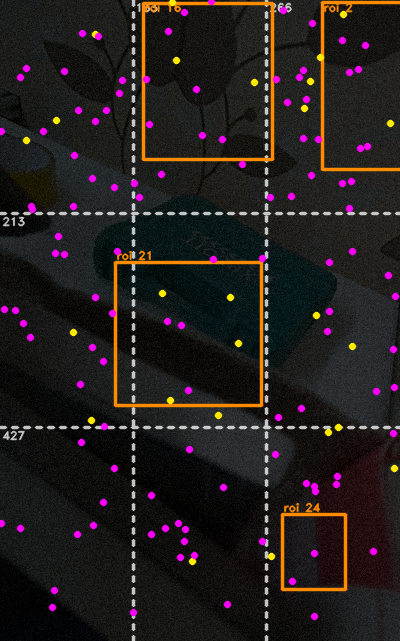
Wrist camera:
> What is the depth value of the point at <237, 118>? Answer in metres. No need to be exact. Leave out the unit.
0.65
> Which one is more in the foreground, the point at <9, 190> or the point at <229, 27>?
point at <9, 190>
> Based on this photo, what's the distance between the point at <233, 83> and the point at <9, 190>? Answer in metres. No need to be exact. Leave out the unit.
0.63
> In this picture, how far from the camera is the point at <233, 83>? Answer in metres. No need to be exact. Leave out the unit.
0.62
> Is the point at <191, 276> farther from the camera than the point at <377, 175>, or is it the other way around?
point at <377, 175>
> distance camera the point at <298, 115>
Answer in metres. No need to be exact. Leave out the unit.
0.61
